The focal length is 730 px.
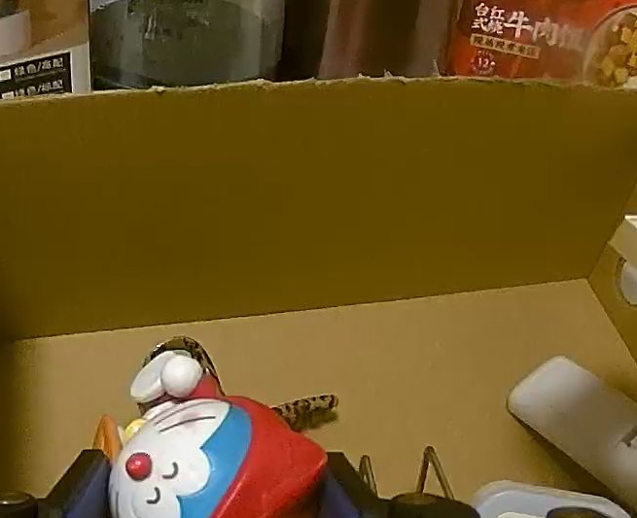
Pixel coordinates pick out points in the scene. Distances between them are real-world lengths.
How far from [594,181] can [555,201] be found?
0.90 inches

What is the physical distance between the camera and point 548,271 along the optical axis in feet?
1.261

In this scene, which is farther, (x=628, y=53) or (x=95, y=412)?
(x=628, y=53)

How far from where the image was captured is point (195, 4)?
0.347 metres

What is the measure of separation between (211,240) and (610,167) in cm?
19.6

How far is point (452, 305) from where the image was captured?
36.9 cm

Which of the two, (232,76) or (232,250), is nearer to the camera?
(232,250)

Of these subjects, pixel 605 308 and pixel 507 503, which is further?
pixel 605 308

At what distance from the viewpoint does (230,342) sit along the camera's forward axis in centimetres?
33.0

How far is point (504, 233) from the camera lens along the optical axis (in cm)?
35.0

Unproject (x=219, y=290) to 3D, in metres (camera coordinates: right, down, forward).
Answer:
(-0.044, 0.014, 0.322)

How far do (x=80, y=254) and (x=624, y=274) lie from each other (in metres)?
0.275

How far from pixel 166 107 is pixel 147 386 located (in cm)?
11.8

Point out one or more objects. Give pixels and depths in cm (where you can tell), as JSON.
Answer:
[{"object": "small clear lidded container", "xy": [547, 509]}, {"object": "open cardboard box", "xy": [265, 198], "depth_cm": 29.2}]

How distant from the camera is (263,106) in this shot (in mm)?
260

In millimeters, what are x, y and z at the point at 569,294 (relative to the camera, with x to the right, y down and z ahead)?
(141, 19, 389)

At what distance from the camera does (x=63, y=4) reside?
0.310 metres

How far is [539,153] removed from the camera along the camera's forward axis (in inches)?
12.45
